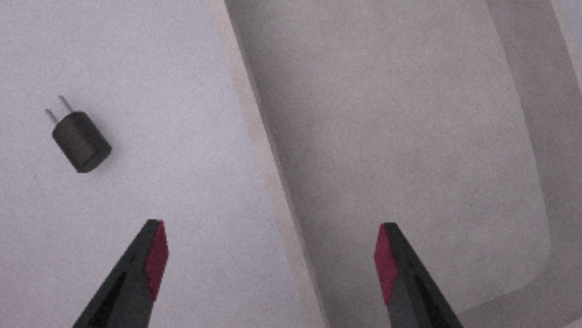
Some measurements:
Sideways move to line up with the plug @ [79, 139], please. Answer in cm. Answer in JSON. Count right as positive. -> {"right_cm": -11.3}
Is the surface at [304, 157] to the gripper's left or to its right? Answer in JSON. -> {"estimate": "right"}
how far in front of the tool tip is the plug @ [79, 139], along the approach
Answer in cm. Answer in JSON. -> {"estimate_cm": 10.6}
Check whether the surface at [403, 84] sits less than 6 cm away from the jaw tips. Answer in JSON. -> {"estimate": false}
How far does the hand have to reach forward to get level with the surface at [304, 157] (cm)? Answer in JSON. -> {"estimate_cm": 11.4}
